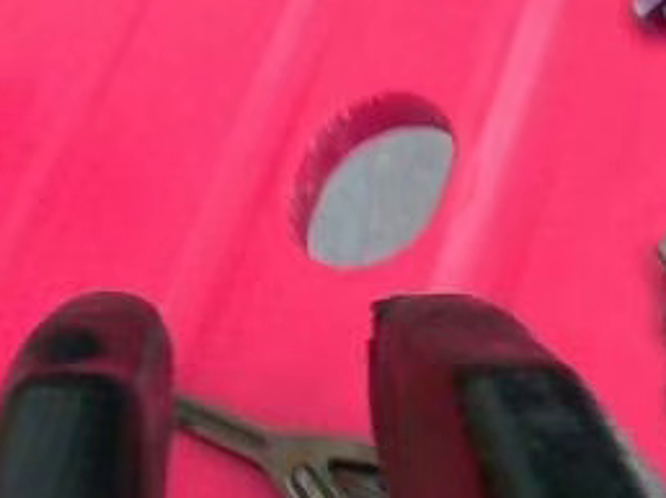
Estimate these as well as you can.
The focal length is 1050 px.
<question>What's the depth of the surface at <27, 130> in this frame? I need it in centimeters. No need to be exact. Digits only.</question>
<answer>23</answer>
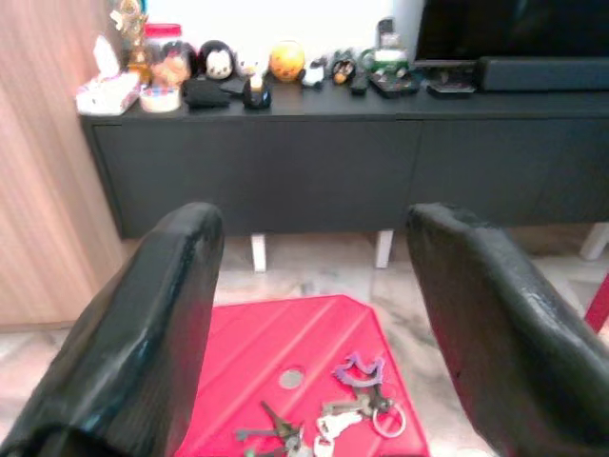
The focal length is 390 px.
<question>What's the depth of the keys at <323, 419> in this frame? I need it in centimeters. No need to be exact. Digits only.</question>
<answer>40</answer>
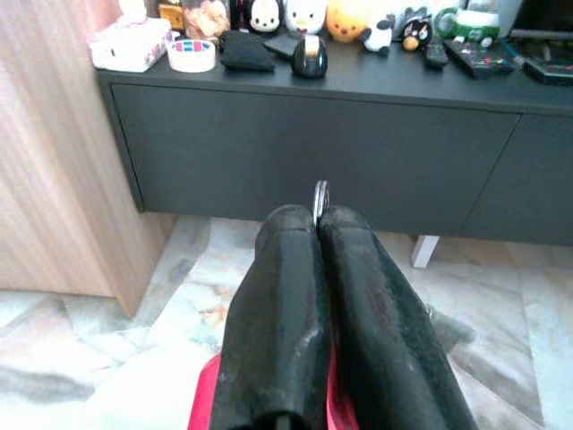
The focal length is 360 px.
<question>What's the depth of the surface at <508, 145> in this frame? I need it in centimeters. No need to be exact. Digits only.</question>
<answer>70</answer>
